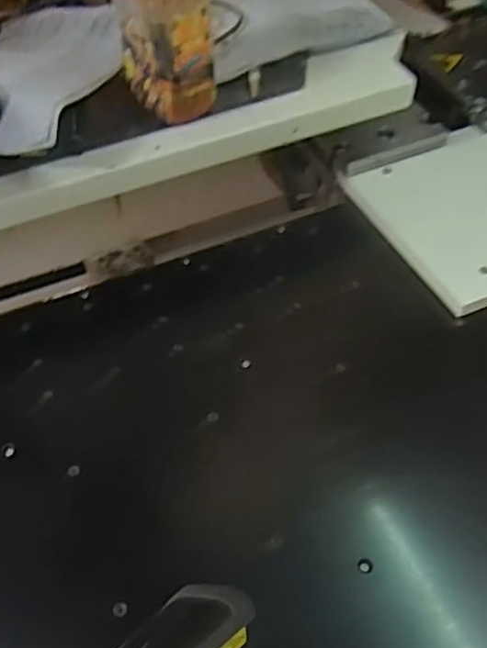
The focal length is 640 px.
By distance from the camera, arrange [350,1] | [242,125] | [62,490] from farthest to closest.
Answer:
1. [350,1]
2. [242,125]
3. [62,490]

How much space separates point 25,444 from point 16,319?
6.37 inches

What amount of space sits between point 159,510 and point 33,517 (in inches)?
4.57

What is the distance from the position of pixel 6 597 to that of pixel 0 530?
6.1 centimetres

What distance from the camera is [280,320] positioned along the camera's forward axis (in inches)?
28.16

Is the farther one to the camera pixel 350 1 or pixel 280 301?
pixel 350 1

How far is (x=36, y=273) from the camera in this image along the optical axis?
1.343 m

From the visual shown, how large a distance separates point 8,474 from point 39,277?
0.822m

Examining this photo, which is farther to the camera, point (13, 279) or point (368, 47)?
point (13, 279)

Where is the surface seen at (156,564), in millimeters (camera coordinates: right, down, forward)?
(-82, 226, 577)

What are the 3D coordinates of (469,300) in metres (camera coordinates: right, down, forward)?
(0.238, -0.022, 0.693)

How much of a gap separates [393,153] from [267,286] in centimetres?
25.9

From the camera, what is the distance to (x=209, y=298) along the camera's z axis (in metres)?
0.722

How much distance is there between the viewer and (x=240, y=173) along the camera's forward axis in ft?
3.575

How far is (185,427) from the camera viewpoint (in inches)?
25.02

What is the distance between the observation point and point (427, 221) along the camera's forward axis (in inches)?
30.59

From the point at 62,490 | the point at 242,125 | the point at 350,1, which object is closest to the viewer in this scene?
the point at 62,490

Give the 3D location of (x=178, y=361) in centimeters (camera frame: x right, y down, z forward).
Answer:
(-6.9, 4.1, 67.3)

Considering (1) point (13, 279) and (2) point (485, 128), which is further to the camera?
(1) point (13, 279)

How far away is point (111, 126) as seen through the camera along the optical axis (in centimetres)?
72.3

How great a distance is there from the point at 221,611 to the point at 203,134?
0.494 meters

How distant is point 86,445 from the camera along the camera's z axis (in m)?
0.604

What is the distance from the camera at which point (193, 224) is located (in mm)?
1122
